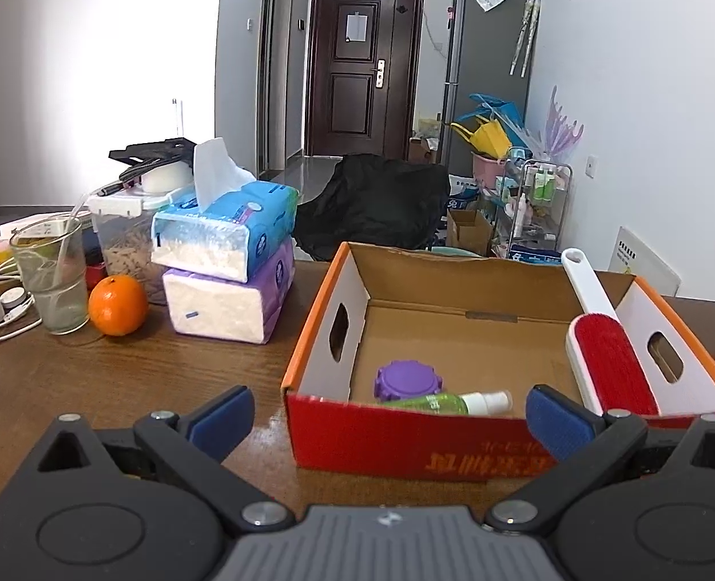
farther from viewpoint the white handle at [590, 285] vs the open cardboard box at [411, 443]: white handle
farther from viewpoint point [274, 14] vs the purple round lid at [405, 380]: point [274, 14]
farther from viewpoint point [507, 249] vs point [382, 418]: point [507, 249]
farther from viewpoint point [91, 214] vs point [320, 2]: point [320, 2]
farther from viewpoint point [594, 51] vs point [660, 81]: point [594, 51]
3D dist point [382, 418] to point [507, 249] (centimeters): 186
direct distance the white handle at [590, 285]–the open cardboard box at [411, 443] (centimeters): 25
range point [594, 51] to the purple round lid at [405, 380] (centimeters): 191
